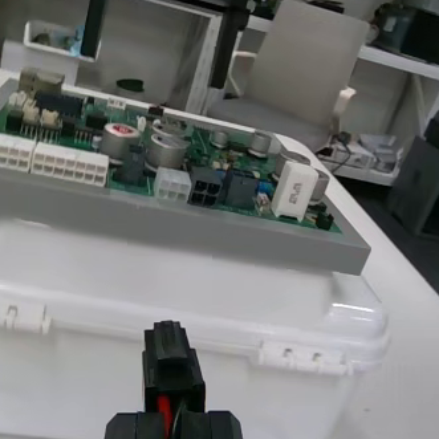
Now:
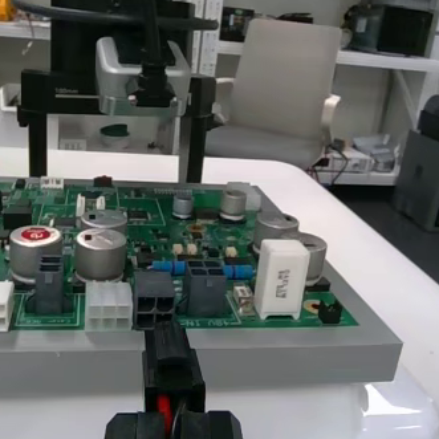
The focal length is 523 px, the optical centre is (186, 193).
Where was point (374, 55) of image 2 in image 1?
[396, 56]
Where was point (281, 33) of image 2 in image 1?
[311, 18]
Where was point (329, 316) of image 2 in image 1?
[323, 223]
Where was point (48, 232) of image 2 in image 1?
[131, 130]
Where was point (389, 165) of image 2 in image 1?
[389, 166]
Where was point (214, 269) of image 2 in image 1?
[248, 175]
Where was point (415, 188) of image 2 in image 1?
[410, 193]
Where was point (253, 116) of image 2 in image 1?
[269, 94]
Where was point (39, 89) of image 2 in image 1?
moved
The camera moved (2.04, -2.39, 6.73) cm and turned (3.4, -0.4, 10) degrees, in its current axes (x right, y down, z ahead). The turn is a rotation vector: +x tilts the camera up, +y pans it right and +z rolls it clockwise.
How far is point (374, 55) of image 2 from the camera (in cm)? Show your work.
Same point in image 1: (396, 56)
Lens distortion: small
Without the rotation = (396, 56) rotated by (-3.4, 0.4, -10) degrees = (373, 54)
Shift in x = 373 - 374 = -1 px, too small to triangulate
Depth ~ 275.4 cm
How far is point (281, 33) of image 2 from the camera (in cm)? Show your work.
Same point in image 1: (311, 18)
Lens distortion: small
Without the rotation = (311, 18) rotated by (-3.4, 0.4, -10) degrees = (283, 33)
Shift in x = 283 - 281 = 2 px, too small to triangulate
Depth ~ 227.9 cm
